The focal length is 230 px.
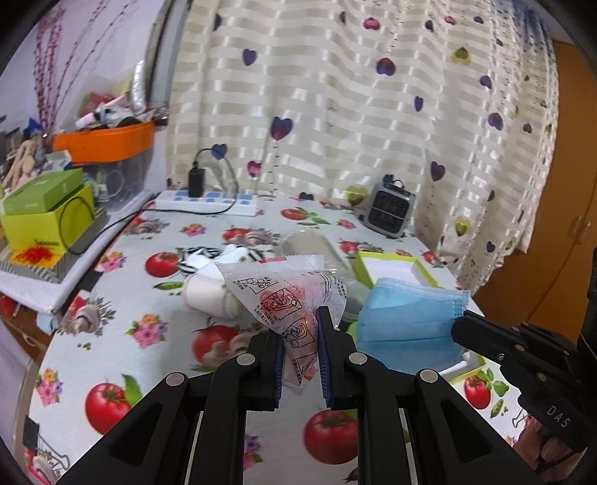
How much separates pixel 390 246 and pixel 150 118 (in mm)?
713

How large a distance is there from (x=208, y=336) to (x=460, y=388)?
1.197 feet

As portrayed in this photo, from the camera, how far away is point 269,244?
45.7cm

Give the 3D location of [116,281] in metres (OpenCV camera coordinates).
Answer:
(-0.289, 0.058, 0.281)

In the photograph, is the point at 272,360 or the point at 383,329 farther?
the point at 383,329

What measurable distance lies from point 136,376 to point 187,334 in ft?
0.29

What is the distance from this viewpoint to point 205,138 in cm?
53.4

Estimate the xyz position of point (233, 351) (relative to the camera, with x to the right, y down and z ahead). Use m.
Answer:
(-0.077, 0.128, 0.246)

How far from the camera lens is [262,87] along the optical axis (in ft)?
1.61

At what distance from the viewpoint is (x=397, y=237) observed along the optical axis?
59.6 cm

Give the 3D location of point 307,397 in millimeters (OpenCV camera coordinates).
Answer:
(10, 169, 212)

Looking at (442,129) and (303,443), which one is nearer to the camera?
(303,443)

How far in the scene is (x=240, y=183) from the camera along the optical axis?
0.64 metres

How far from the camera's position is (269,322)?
0.10 meters

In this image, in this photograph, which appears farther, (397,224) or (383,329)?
(397,224)

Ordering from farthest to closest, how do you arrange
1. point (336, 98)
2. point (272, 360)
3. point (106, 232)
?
1. point (336, 98)
2. point (106, 232)
3. point (272, 360)

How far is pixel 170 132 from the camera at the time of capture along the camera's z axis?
0.52m

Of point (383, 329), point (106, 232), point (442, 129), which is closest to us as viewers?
point (383, 329)

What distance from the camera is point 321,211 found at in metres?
0.66

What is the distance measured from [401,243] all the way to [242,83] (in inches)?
23.50

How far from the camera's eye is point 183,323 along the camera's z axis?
26.1 cm

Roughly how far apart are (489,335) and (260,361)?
12.8 cm

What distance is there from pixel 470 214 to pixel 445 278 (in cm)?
40.2
